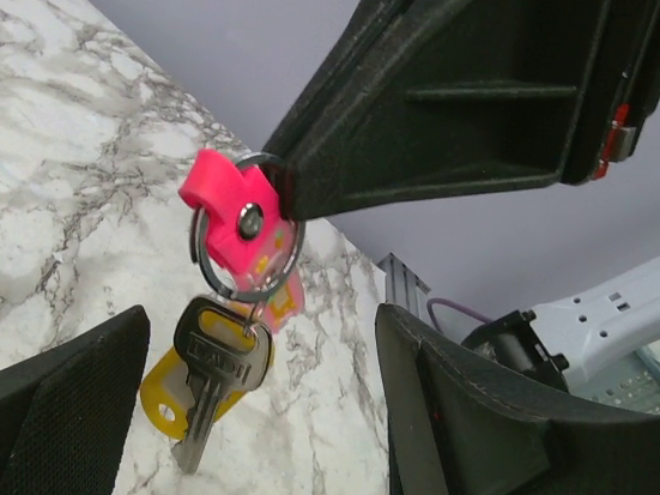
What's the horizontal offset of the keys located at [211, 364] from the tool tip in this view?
0.012 meters to the left.

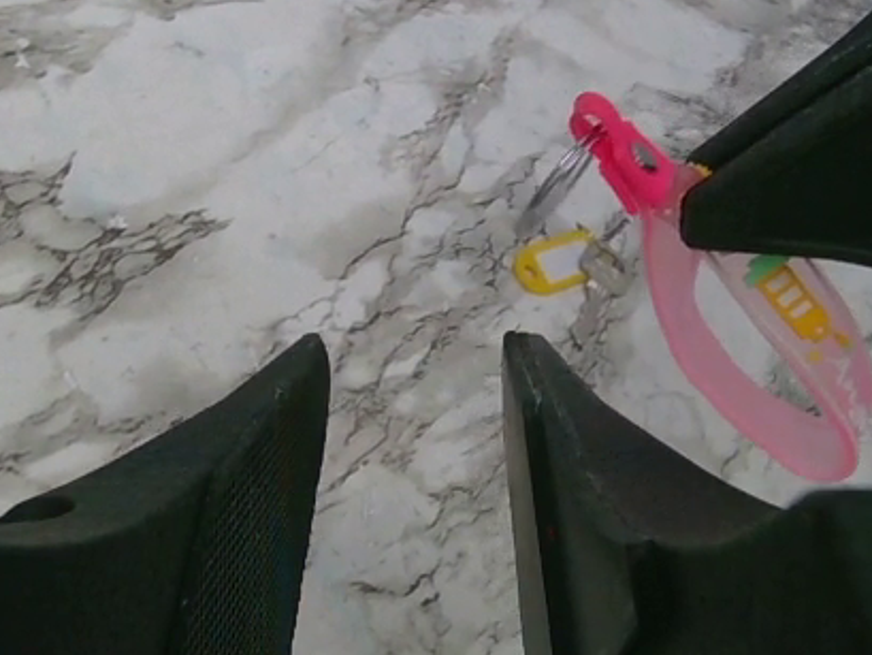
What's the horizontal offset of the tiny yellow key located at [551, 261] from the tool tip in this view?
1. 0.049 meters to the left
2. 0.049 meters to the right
2.

